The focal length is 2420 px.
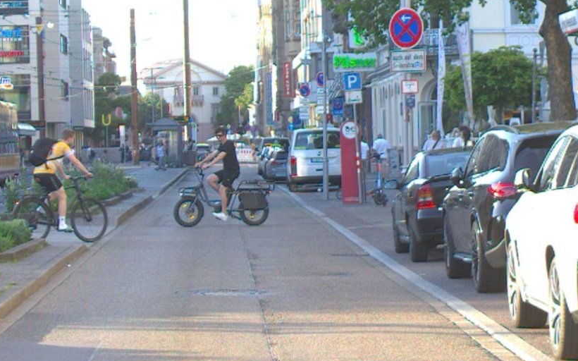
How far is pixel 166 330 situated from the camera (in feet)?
65.2

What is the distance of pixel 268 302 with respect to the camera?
75.8 ft

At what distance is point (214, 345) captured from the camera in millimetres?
18359

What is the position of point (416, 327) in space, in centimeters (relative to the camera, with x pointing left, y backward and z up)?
(-105, -1976, -119)

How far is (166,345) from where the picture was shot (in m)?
18.4

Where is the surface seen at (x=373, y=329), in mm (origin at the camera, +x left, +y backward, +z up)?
(-689, -19585, -1202)

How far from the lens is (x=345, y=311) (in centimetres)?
2179

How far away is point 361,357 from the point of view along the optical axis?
17.1 m

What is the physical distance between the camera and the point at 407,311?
70.8 feet

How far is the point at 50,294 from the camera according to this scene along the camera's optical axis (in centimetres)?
2444

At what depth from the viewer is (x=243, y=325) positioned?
20.4 m

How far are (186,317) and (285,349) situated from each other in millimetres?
3567

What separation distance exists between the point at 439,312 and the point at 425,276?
19.5ft

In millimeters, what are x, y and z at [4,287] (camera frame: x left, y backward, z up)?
(2874, -24380, -1071)
